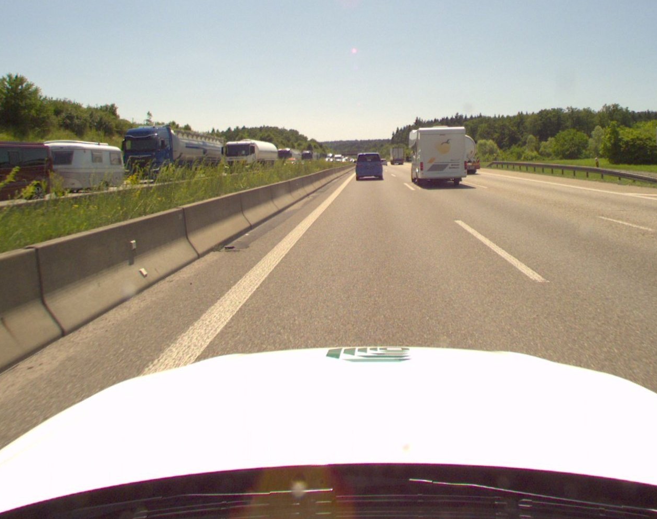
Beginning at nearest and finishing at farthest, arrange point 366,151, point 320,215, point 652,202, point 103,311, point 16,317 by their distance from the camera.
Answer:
point 16,317 → point 103,311 → point 320,215 → point 652,202 → point 366,151

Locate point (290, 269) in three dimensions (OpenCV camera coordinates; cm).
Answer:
(-50, 10, 727)

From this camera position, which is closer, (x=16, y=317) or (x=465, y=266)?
(x=16, y=317)

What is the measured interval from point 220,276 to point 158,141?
30.2m

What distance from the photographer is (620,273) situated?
6327 mm

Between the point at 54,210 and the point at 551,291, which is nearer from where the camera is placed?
the point at 551,291

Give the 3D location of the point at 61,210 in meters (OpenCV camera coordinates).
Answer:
(-3.16, -0.61, 6.30)

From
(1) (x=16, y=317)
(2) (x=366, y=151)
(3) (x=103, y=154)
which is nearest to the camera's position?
(1) (x=16, y=317)

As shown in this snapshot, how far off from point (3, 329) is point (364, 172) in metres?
29.8

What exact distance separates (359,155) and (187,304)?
28.2 meters

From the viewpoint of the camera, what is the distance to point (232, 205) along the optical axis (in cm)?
1077

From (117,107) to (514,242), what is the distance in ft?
266

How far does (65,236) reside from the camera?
5186 mm

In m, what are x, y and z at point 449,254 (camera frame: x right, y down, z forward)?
(1.87, -0.10, 7.81)

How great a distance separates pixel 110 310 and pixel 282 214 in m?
9.08

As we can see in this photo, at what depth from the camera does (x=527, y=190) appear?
20305 mm

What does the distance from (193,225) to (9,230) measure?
3155mm

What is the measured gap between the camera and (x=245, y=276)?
692 cm

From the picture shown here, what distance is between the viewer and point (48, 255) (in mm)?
4869

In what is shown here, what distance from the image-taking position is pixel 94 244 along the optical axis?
5.61 m

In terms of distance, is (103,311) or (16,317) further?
(103,311)

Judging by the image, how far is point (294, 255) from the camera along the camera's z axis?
26.8ft

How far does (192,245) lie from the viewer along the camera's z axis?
8174 mm
